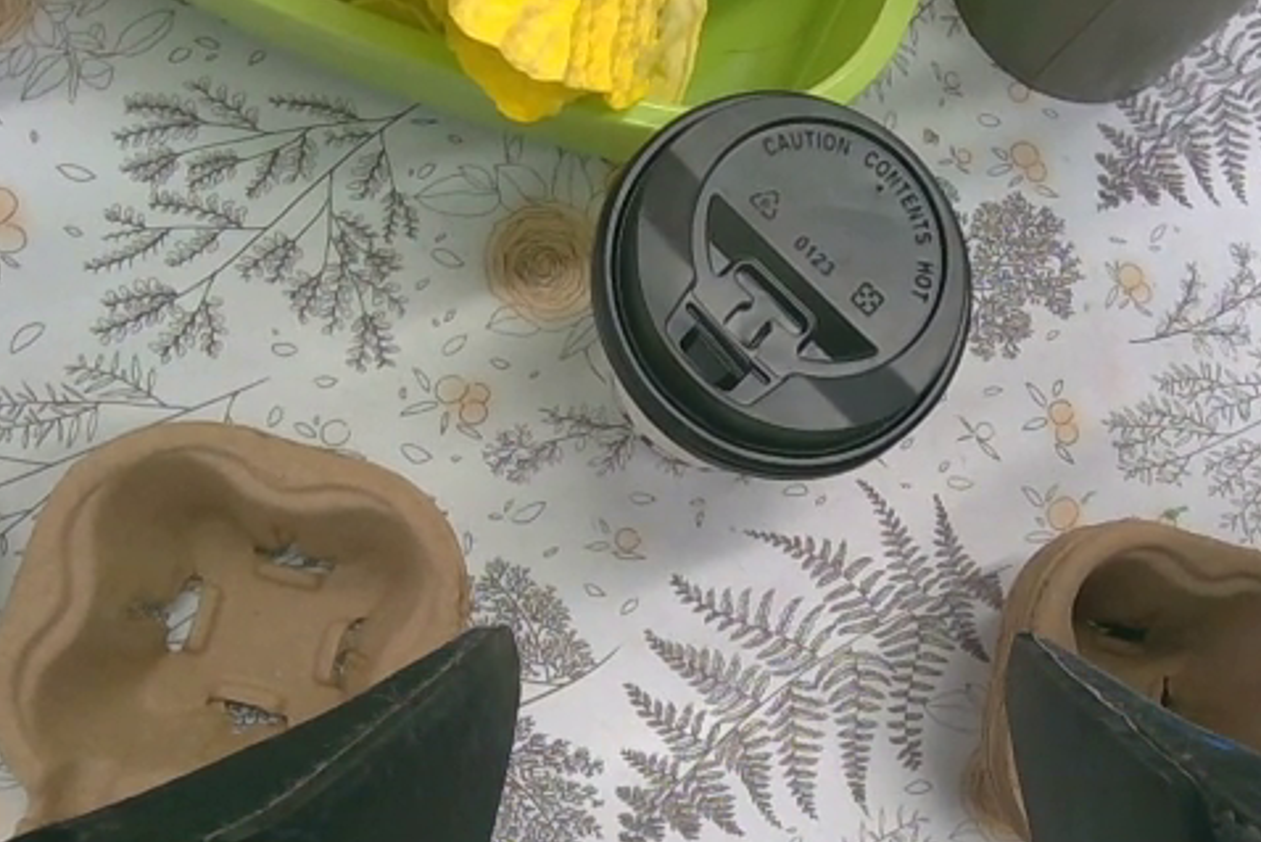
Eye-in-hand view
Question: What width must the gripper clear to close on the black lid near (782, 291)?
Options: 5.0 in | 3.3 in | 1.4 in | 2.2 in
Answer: 3.3 in

